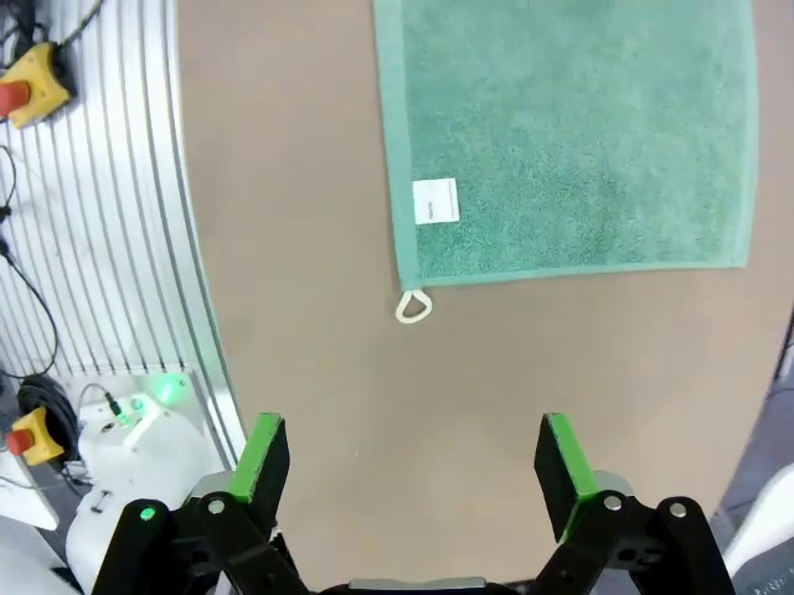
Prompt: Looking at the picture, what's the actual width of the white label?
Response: 0.031m

